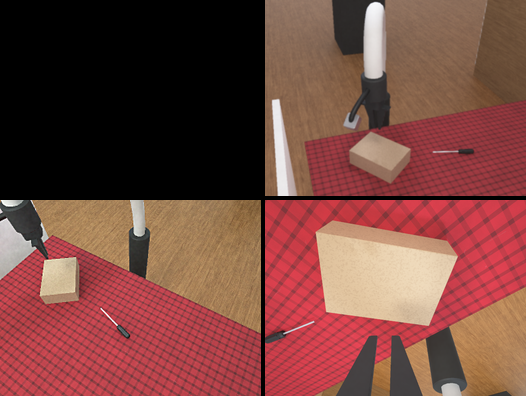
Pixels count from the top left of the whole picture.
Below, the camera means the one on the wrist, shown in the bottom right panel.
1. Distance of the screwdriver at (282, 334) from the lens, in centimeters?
33.0 cm.
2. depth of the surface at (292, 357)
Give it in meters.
0.401 m.
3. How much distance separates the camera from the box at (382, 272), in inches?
7.5 in.
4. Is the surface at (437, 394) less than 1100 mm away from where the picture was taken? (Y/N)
N.
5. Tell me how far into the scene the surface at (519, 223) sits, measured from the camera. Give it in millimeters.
203 mm.
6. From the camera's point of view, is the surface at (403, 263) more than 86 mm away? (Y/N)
Y.
